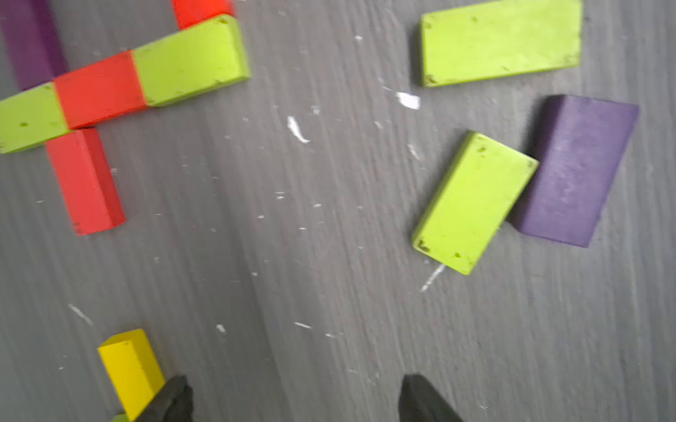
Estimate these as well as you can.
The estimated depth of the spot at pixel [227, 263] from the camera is 0.220 meters.
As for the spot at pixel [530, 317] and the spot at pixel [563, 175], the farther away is the spot at pixel [530, 317].
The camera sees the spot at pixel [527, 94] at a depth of 0.179 meters.
